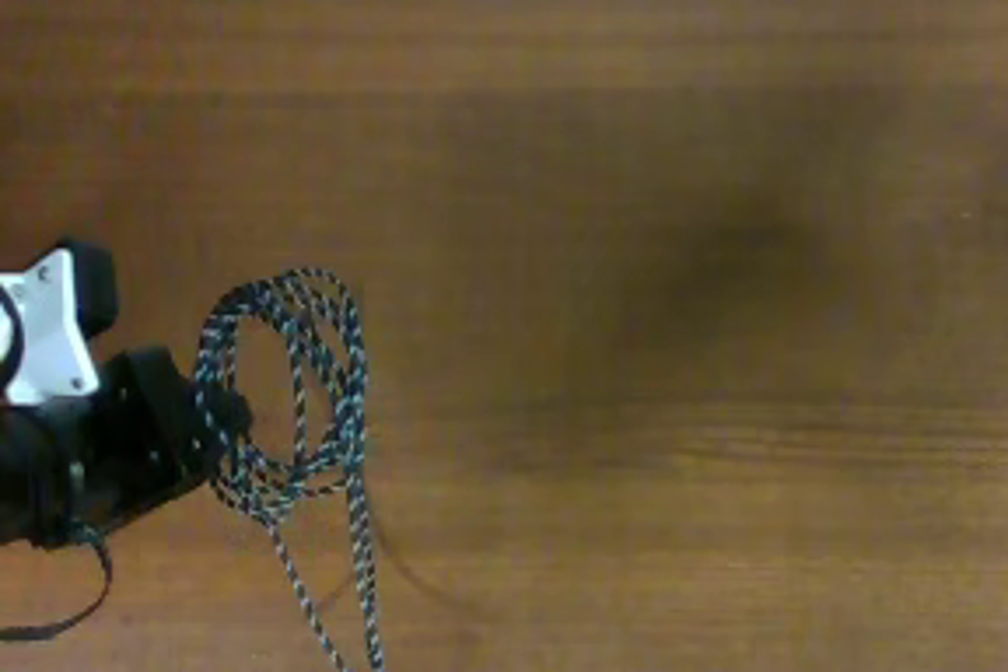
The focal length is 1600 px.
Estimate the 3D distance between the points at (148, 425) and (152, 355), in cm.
3.2
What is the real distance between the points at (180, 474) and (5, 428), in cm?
7.6
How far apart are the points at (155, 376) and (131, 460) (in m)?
0.04
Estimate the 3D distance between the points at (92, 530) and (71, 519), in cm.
4.4
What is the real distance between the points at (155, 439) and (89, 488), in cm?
3.6
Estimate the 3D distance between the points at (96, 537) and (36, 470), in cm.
8.6
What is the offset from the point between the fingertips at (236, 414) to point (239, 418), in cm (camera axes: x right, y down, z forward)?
0.4, 0.2, -0.7
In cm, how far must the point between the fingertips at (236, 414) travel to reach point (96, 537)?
10.1
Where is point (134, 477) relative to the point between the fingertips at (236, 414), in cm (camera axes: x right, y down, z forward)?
-2.0, 2.8, -9.7
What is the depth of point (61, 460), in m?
0.69
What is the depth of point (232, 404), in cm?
81.7
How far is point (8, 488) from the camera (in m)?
0.63
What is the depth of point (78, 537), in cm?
75.4
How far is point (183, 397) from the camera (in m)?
0.78
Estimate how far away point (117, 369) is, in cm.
72.0
